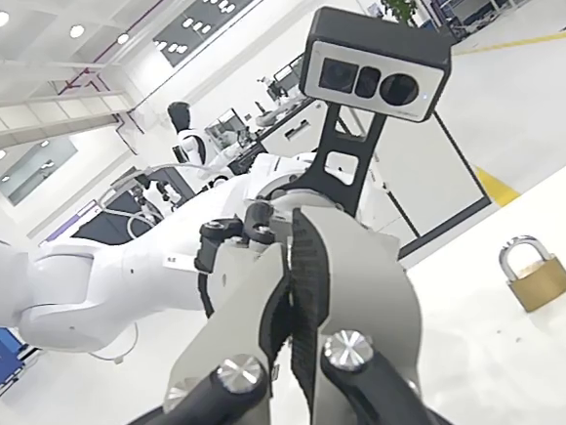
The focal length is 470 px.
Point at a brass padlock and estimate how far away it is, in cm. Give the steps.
Pixel: (542, 279)
Opposite edges: (509, 285), (553, 255)
Apparent span = sqrt((553 - 509)**2 + (285 - 255)**2) = 53 px
Actual span ~ 4.2 cm
Depth = focal length * actual span / apparent span = 470 * 4.2 / 53 = 37.2 cm
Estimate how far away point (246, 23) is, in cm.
627.7
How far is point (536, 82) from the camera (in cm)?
341.2
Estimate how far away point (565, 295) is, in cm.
37.6
